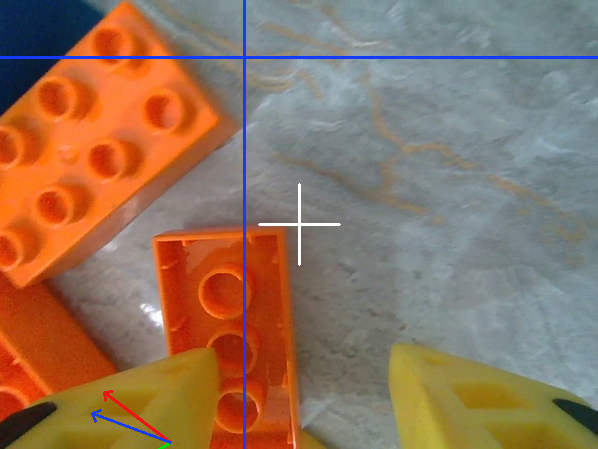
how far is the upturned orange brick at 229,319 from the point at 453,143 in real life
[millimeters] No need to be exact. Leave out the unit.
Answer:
75
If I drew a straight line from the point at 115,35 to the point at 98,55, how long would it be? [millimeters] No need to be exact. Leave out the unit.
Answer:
6
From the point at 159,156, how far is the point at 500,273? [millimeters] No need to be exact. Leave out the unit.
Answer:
91
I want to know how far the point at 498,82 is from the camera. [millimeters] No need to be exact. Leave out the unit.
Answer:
90
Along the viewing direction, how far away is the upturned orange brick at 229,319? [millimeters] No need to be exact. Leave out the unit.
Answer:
99
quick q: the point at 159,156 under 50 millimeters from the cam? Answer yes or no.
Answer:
no
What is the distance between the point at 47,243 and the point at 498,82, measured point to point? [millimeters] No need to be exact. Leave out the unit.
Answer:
115
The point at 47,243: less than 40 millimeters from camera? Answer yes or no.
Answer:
no
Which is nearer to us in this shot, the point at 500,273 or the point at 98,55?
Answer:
point at 98,55
